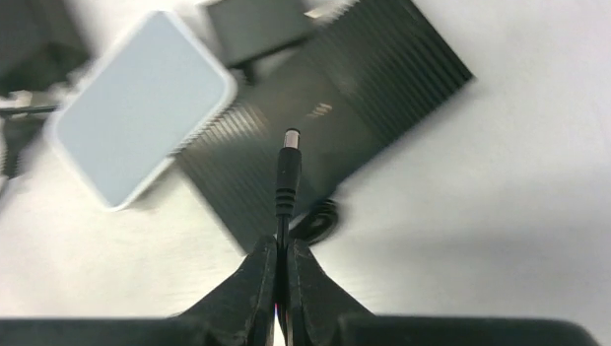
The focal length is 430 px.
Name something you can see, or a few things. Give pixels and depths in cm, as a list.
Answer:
- plug [287, 159]: 15.2 cm

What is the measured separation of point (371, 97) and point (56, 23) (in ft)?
0.590

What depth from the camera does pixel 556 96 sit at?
0.216 metres

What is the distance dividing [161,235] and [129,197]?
0.033 meters

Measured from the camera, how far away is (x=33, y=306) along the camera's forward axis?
0.894ft

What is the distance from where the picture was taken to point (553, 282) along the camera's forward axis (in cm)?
21.6

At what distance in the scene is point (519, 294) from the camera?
21.9cm

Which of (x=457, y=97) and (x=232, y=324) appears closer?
(x=232, y=324)

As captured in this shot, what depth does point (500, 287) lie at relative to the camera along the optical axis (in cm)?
22.1

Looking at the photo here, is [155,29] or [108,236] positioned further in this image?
[108,236]

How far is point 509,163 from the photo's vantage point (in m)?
0.220

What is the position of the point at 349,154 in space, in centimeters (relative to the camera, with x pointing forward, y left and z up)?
(20.8, -2.1, 0.9)

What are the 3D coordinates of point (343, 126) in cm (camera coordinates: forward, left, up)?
(20.8, -1.8, 2.2)

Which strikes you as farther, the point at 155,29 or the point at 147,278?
the point at 147,278

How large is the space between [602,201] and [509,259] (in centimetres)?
5.1

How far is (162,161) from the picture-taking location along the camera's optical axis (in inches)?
9.08

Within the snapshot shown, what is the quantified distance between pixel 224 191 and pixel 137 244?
8.1 centimetres

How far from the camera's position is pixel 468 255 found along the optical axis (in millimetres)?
224
